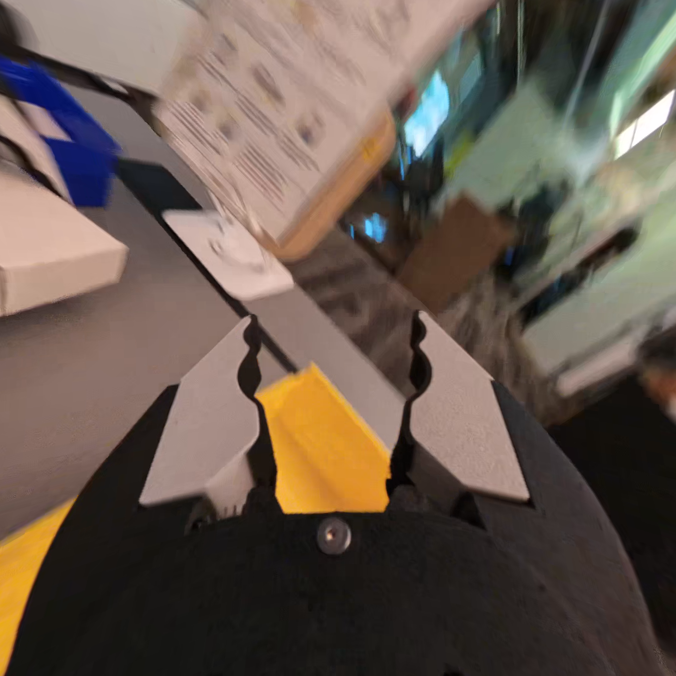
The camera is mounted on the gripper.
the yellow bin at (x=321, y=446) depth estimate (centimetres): 35
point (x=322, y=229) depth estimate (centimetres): 38
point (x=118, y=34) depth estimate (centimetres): 216
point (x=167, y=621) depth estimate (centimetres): 4
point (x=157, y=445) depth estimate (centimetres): 7
